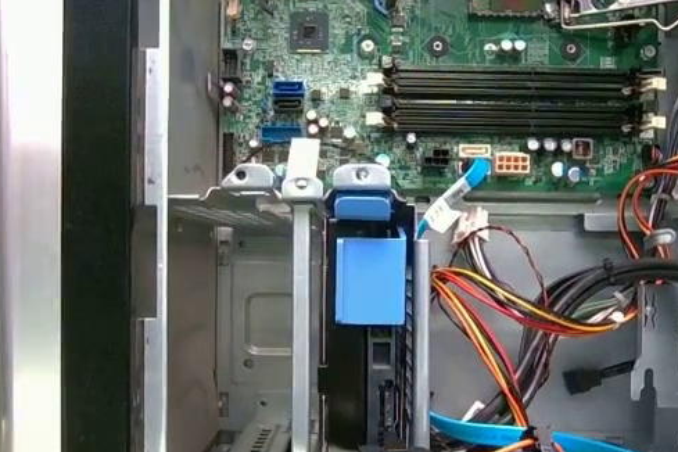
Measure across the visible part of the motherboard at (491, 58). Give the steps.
True size ≈ 24.4 cm
Edges: (222, 58), (659, 58)
Size in pixels = 659 - 222 = 437 px
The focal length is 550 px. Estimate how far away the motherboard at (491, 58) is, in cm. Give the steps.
Distance from the camera = focal length × true size / size in pixels = 550 × 24.4 / 437 = 30.7 cm
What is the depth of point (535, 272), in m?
0.31
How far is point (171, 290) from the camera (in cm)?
23.0
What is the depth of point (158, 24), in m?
0.15
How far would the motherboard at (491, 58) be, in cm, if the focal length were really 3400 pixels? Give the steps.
Distance from the camera = focal length × true size / size in pixels = 3400 × 24.4 / 437 = 189.8 cm
